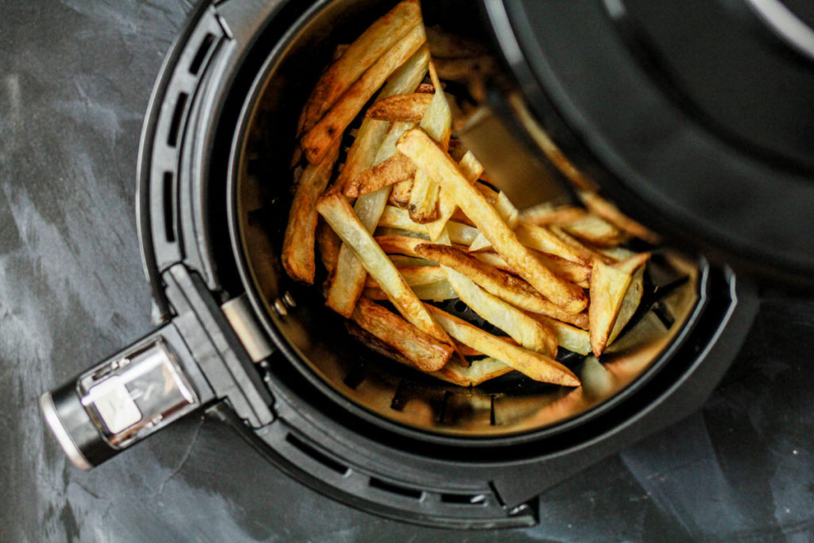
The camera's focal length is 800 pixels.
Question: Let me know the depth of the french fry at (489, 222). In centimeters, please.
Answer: 34.0

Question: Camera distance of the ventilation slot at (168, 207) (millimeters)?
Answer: 332

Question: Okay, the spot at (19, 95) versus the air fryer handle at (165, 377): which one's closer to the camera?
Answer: air fryer handle at (165, 377)

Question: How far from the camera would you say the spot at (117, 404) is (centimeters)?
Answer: 32.6

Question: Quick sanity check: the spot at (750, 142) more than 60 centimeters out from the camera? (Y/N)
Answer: N

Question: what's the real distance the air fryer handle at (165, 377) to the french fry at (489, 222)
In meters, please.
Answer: 0.148

